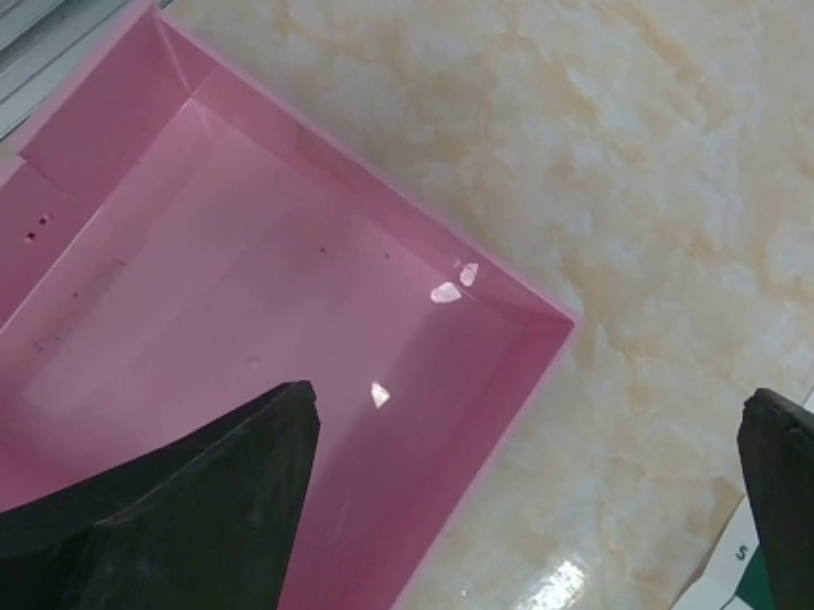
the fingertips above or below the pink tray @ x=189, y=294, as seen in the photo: below
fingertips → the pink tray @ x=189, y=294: 181 millimetres
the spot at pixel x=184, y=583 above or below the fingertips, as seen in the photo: below
